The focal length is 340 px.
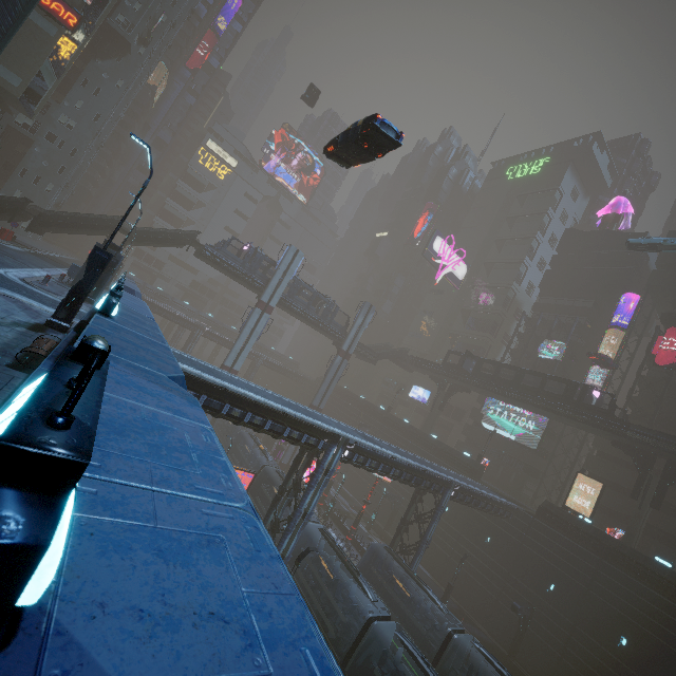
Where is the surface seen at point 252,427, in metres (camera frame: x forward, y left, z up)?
(19.02, 4.78, -5.02)

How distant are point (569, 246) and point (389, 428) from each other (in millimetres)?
43425

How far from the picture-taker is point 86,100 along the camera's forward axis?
154ft

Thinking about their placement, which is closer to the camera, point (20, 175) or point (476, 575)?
point (476, 575)

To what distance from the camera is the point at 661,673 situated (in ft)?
82.0

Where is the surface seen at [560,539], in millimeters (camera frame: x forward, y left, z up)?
(32500, -21379, -19348)

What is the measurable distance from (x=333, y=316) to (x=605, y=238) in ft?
148

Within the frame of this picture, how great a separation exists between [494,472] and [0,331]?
55665 mm

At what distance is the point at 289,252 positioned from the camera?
139ft

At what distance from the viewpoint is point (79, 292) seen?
11102 millimetres

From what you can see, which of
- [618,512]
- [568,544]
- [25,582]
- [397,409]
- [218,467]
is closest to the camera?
[25,582]

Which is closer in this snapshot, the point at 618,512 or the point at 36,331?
the point at 36,331

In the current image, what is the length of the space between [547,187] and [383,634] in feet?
275

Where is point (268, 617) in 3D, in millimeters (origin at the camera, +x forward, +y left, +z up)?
(1233, 252, -1019)

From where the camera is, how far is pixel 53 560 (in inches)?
32.1

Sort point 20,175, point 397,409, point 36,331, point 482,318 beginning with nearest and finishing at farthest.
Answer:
point 36,331
point 20,175
point 482,318
point 397,409

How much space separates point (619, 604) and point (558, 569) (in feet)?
15.0

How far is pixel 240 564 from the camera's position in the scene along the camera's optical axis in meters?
1.43

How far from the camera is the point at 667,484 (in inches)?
1249

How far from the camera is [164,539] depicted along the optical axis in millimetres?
1344

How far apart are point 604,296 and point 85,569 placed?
66221mm

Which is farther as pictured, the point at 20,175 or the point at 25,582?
the point at 20,175

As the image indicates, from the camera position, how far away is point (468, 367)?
47500 millimetres
